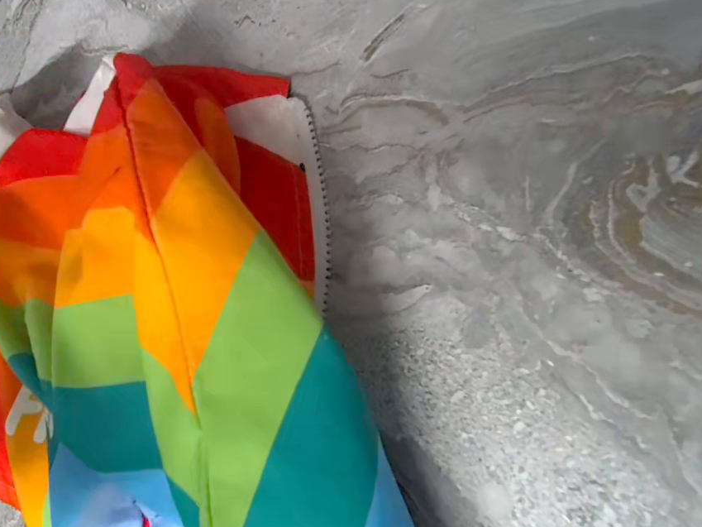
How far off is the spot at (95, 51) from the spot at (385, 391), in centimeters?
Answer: About 30 cm
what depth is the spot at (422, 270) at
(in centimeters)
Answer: About 23 cm
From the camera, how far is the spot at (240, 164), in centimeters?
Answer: About 25 cm
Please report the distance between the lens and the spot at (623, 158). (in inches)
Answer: About 8 in
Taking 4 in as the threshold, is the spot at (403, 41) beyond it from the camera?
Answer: Yes
